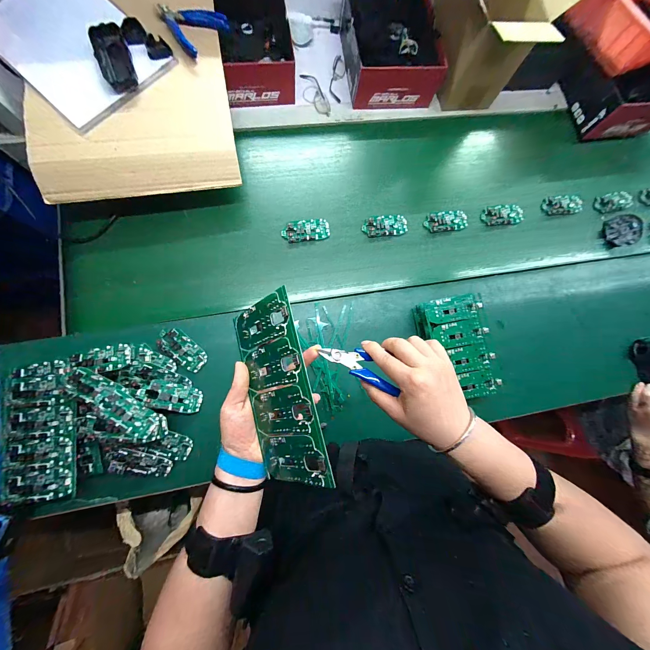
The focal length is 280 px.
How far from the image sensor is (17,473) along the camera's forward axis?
42.8 cm

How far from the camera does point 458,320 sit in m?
0.523

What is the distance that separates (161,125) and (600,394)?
1146 millimetres

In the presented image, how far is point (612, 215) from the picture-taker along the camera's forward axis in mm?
659

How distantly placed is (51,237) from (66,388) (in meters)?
0.471

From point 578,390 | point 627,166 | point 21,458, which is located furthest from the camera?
point 578,390

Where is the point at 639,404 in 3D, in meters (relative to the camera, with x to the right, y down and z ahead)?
(0.690, 0.174, 0.608)

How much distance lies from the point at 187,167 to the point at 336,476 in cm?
58.2

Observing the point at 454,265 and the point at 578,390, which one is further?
the point at 578,390

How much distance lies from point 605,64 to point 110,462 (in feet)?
3.996

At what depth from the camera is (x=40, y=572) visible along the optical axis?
0.681m

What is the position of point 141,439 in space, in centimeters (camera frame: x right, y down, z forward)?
(-29.8, 18.7, 45.0)

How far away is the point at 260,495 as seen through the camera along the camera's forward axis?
1.080 feet

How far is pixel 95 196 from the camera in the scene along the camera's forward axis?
0.493 meters

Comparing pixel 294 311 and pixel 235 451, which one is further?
pixel 294 311

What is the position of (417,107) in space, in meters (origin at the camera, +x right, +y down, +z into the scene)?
(0.211, -0.496, 0.632)

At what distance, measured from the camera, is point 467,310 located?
1.722 feet

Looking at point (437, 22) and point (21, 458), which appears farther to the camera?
point (437, 22)

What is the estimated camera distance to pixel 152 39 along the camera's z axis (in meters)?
0.495

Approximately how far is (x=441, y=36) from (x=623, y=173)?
0.531 metres

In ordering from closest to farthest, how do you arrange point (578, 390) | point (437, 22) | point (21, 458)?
point (21, 458) → point (437, 22) → point (578, 390)

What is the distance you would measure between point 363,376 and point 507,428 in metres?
1.296

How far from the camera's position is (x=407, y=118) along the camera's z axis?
0.649 m
